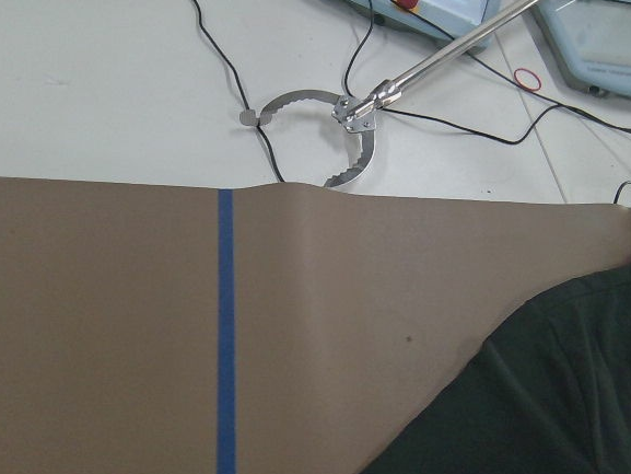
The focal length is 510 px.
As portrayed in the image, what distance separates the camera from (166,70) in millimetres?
560

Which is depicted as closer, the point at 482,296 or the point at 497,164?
the point at 482,296

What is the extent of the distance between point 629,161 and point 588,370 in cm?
43.8

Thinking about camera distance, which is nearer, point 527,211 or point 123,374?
point 123,374

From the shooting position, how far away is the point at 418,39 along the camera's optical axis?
692 millimetres

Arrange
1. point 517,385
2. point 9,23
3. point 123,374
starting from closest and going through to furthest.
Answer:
point 123,374
point 517,385
point 9,23

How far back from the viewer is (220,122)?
0.539m

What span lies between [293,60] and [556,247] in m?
0.374

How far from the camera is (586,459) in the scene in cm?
32.0

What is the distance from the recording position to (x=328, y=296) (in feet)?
1.117

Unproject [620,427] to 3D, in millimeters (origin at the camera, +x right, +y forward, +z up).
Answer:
(207, 338, -129)

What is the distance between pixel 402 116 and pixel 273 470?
1.471 ft

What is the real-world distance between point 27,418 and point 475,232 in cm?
32.3

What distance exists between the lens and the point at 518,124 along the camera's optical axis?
65.4cm

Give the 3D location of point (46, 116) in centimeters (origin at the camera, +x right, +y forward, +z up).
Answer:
(-25.8, 49.3, 11.5)

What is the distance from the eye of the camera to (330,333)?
32.7 cm

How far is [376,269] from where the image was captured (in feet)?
1.183

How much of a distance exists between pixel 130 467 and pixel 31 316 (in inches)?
4.07

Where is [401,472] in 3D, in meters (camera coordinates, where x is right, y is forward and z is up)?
(0.050, 0.290, -0.136)

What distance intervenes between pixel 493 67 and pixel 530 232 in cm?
37.8

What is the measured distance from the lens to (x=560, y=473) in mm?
312

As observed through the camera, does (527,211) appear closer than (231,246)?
No

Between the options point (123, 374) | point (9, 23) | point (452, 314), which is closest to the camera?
point (123, 374)
